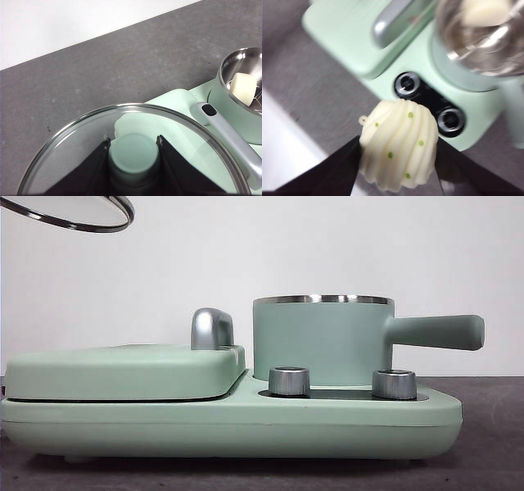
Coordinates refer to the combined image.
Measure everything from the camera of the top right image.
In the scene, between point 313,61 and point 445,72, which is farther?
point 313,61

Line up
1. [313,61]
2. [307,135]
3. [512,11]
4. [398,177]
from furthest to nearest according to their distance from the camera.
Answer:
[313,61], [307,135], [512,11], [398,177]

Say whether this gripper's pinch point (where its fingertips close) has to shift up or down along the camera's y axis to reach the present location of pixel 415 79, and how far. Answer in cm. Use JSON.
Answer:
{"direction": "up", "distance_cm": 5.8}

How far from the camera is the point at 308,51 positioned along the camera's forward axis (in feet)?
1.30

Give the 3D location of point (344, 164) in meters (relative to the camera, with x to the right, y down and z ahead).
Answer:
(-0.025, 0.033, 0.090)

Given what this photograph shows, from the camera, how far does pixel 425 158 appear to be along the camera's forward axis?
0.10 meters

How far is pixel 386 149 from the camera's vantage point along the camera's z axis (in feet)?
0.34

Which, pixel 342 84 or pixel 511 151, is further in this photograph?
pixel 342 84

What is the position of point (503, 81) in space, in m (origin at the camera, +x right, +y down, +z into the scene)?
(0.132, -0.019, 0.228)

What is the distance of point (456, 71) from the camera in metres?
0.24

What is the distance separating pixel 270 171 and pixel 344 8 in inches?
13.11

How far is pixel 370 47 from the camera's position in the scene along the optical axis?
284mm

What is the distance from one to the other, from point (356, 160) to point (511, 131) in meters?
0.20

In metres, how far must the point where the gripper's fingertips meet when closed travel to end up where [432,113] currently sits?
0.17

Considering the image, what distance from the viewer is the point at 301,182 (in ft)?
0.23

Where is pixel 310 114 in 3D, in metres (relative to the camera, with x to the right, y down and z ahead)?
(-0.170, 0.034, 0.369)

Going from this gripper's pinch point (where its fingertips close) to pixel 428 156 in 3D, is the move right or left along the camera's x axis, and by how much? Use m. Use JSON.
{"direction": "right", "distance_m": 0.017}

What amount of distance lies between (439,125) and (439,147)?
0.18 m

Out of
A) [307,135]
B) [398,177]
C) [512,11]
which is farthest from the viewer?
[307,135]

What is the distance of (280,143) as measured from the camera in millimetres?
363

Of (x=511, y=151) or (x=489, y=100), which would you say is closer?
(x=489, y=100)

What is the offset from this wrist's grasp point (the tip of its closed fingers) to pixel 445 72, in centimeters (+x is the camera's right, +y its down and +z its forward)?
(7.1, -6.6, 14.4)

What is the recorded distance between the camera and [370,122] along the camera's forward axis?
0.360ft

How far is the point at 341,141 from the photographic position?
0.35 m

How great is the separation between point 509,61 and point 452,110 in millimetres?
95

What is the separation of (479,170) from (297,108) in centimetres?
37.7
